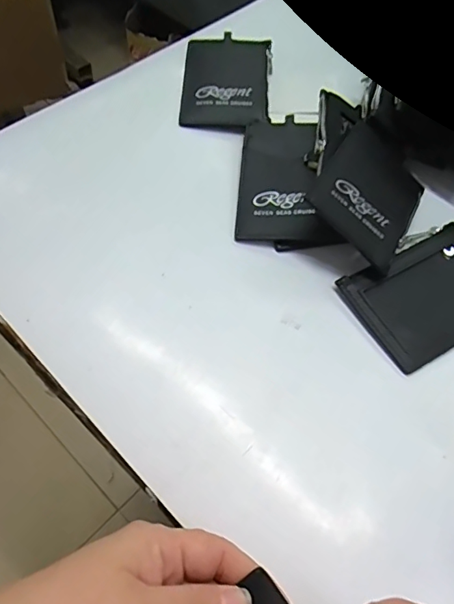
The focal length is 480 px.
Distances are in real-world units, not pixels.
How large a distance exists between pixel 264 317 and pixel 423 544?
14.9 cm

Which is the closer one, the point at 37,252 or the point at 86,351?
the point at 86,351

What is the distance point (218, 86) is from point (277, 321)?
221 millimetres

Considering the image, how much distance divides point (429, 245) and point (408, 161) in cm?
9.0

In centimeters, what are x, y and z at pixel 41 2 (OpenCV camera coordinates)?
(-27.6, -44.6, 71.8)

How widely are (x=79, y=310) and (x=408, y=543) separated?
0.23m

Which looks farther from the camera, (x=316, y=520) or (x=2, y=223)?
(x=2, y=223)

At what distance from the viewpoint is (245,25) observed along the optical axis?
0.47 metres

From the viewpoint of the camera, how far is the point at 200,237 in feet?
1.11

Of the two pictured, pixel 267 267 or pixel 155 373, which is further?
pixel 267 267

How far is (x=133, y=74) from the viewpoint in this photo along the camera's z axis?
1.388 feet

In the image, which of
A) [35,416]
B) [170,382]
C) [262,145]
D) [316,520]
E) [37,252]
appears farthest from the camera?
[35,416]

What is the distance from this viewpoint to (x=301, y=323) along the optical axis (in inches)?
12.02

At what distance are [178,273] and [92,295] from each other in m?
0.06

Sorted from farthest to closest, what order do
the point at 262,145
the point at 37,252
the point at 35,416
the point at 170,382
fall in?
the point at 35,416, the point at 262,145, the point at 37,252, the point at 170,382

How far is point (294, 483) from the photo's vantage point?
25.5 centimetres

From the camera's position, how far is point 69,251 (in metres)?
0.33

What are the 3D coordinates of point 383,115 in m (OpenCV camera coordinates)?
(0.119, -0.142, 0.366)

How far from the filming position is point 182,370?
28.4 centimetres

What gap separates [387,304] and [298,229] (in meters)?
0.08

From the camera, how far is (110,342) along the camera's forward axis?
29.2cm

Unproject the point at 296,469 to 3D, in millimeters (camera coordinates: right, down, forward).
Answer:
(37, 90, 259)

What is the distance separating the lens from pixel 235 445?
0.866 ft
